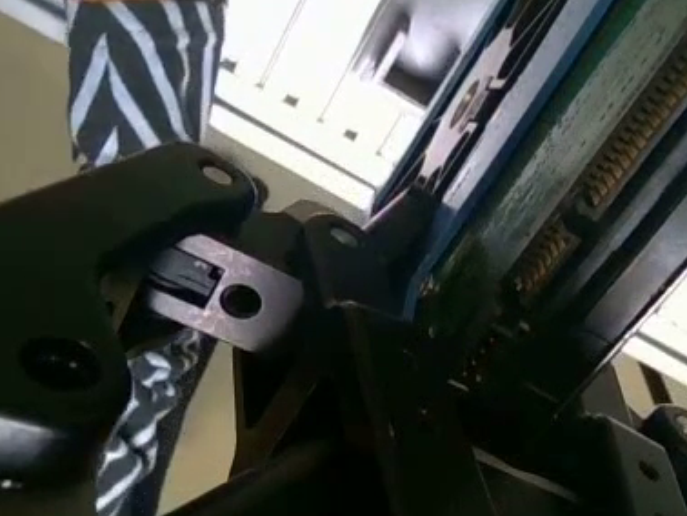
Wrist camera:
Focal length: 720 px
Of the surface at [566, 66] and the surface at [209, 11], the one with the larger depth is the surface at [209, 11].
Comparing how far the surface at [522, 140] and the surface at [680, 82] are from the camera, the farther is the surface at [522, 140].
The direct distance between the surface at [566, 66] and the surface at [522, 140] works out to 1.3 centimetres.
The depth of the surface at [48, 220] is 8.5 centimetres.
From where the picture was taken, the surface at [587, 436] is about 9.7 centimetres away.
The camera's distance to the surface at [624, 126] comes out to 9.4 centimetres.
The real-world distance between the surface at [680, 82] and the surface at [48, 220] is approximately 7.9 centimetres.
